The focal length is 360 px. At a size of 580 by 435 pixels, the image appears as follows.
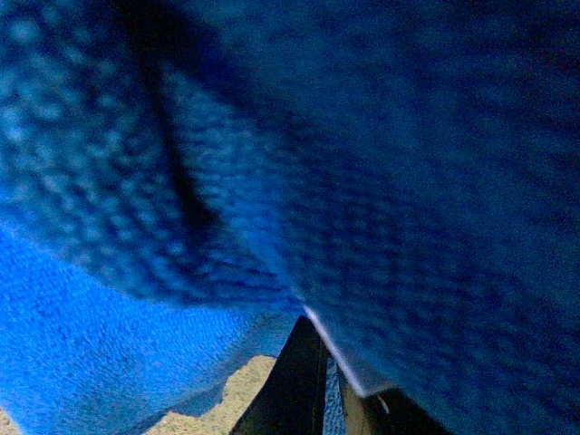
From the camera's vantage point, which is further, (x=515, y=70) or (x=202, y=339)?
(x=202, y=339)

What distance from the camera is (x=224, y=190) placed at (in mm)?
60

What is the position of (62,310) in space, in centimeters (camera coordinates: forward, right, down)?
(8.6, -5.5, 2.1)

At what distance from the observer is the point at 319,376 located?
6.7cm

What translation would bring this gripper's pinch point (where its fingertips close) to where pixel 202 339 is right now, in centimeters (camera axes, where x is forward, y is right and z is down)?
(-0.5, -3.1, 0.8)

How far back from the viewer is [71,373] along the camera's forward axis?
0.090m

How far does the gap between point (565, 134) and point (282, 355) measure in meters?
0.057

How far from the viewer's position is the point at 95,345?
0.294 ft

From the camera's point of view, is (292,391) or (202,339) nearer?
(292,391)

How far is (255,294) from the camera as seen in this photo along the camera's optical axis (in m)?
0.068

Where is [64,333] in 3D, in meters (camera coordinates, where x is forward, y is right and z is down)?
(0.087, -0.055, 0.027)

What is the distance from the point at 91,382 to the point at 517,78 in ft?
0.359

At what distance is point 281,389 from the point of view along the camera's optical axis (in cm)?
6.4

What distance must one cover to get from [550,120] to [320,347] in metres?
0.054

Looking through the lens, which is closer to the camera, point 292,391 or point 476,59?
point 476,59

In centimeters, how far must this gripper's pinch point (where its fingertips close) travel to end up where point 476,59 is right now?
7.3

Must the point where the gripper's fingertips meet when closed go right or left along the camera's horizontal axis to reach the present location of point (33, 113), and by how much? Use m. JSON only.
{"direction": "left", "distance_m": 0.043}

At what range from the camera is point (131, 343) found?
0.093 m

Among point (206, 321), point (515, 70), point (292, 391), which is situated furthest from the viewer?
point (206, 321)

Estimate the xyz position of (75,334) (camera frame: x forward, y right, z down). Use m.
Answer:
(0.088, -0.053, 0.028)

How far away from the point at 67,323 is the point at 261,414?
5.7 centimetres

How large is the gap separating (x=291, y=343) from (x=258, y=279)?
1.6cm

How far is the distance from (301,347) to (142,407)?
6.0cm

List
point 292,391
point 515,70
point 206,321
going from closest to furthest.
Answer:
point 515,70 → point 292,391 → point 206,321

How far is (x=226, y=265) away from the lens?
0.213 feet

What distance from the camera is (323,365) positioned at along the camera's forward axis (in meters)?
0.070
